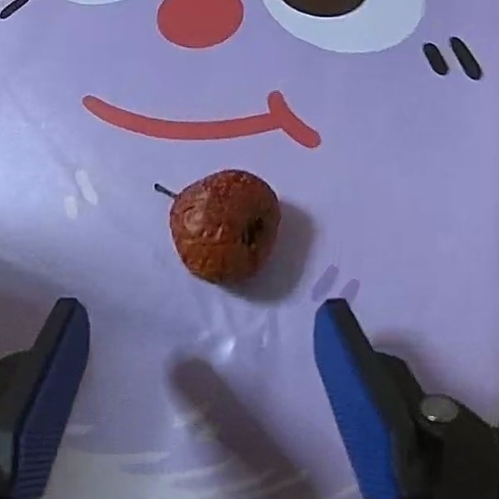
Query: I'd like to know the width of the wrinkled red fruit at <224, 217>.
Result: roughly 0.031 m
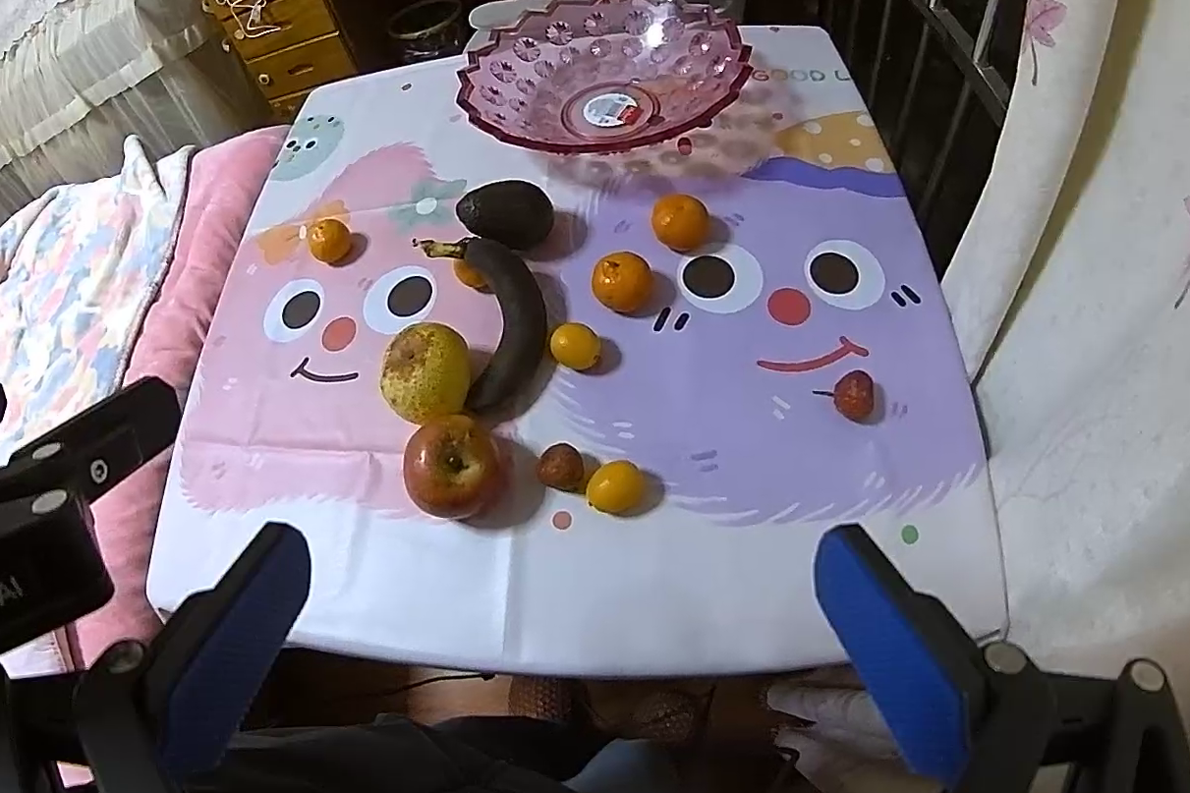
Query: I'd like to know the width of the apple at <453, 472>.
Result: roughly 0.063 m
